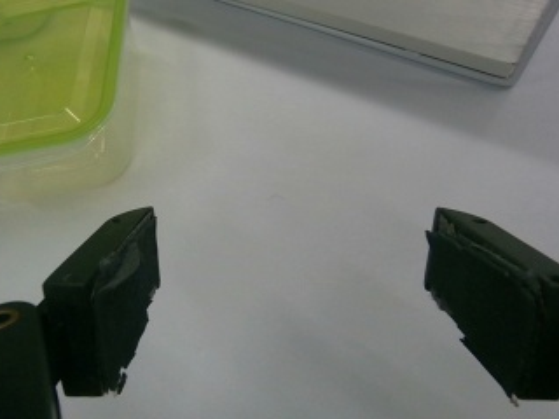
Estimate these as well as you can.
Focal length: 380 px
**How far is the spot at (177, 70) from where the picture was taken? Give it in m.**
0.258

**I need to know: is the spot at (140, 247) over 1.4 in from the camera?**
yes

